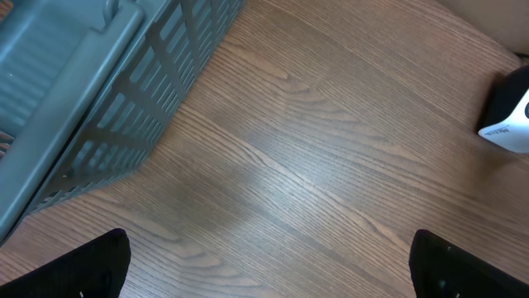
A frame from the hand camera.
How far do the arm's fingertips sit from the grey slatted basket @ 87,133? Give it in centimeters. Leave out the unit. 12.7
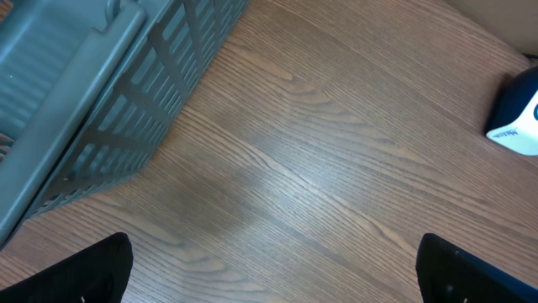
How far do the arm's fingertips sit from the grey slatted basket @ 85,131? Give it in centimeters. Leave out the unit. 12.3
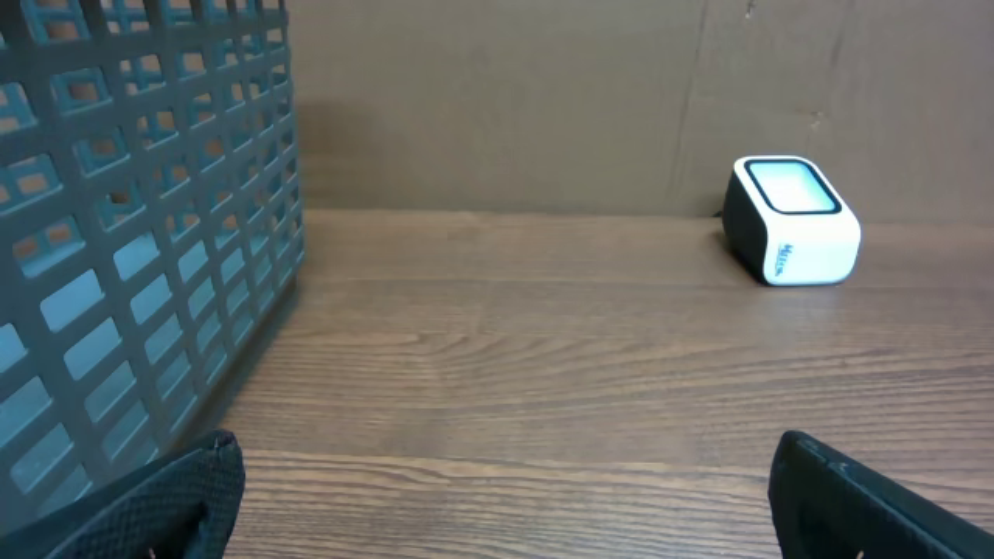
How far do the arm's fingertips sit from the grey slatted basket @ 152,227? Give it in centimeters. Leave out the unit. 21.0
